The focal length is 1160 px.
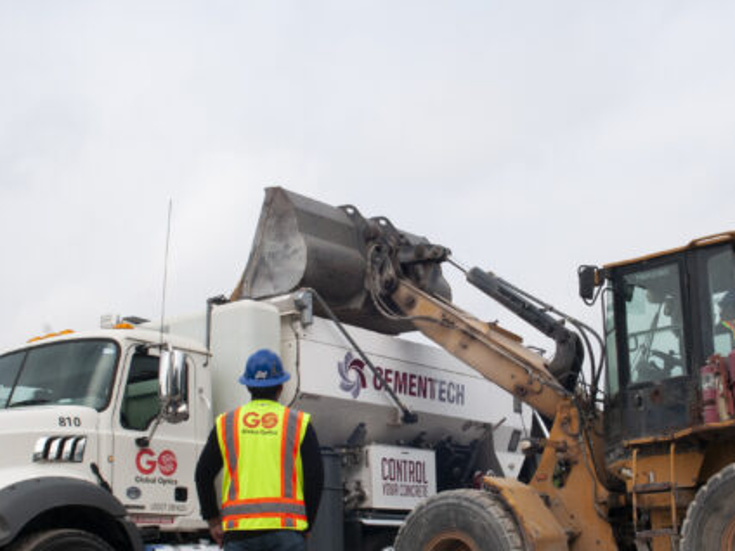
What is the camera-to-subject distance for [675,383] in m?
9.73

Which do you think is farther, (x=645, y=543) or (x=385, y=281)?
(x=385, y=281)

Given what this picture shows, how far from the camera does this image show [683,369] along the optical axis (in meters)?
9.74

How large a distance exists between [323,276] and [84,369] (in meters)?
3.06

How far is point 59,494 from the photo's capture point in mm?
8411

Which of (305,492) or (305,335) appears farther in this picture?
(305,335)

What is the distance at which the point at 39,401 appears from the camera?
956cm

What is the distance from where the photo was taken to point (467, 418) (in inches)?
509

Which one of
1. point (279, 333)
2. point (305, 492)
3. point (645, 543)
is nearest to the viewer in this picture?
point (305, 492)

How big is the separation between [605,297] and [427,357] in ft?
8.69

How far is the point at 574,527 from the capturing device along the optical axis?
1033 cm

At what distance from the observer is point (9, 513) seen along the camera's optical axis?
8.00 metres

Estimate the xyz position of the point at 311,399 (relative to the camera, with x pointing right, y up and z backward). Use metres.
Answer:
(-0.54, -1.19, -11.15)

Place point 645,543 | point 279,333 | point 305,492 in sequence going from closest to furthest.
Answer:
point 305,492 → point 645,543 → point 279,333

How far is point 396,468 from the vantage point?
11.9m

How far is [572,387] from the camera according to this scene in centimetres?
1102

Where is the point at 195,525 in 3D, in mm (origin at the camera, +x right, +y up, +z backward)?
(-1468, -2133, -9868)

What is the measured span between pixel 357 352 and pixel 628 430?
2.99 metres

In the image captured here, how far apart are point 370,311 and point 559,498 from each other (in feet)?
10.0

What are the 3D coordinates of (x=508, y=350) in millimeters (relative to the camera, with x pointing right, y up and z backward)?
(1401, -748, -11468)

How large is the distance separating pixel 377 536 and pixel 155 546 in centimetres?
289

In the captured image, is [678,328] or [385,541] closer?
[678,328]

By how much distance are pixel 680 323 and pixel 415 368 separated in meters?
3.36
